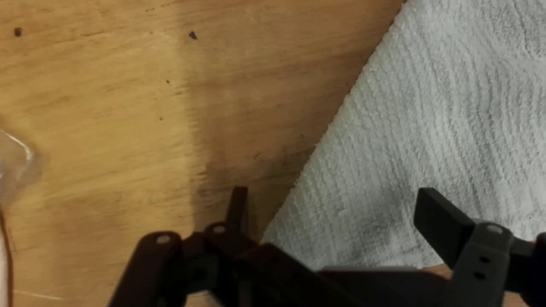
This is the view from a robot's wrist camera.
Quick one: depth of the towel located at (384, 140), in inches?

6.3

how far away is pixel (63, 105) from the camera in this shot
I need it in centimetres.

16.4

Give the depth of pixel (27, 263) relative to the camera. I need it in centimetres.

17.3

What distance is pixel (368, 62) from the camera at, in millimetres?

158

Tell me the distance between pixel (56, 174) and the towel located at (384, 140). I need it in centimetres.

17.4

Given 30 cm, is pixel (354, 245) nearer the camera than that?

yes

